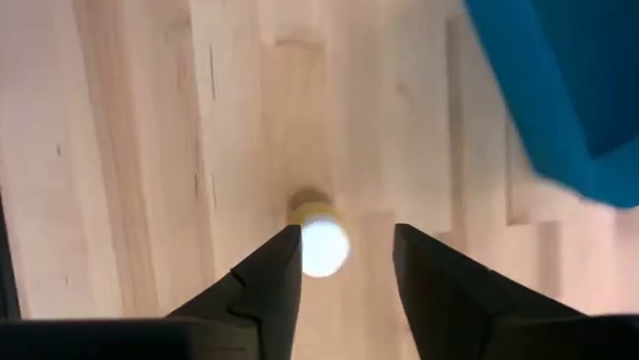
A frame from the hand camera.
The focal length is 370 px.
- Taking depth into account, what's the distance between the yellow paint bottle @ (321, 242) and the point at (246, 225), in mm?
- 110 mm
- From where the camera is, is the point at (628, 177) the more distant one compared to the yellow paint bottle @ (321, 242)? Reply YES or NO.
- YES
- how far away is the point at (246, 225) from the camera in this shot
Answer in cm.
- 27 cm
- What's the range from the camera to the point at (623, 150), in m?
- 0.27 m
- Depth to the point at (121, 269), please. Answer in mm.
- 265 mm
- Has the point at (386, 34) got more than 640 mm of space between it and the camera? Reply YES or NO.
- NO
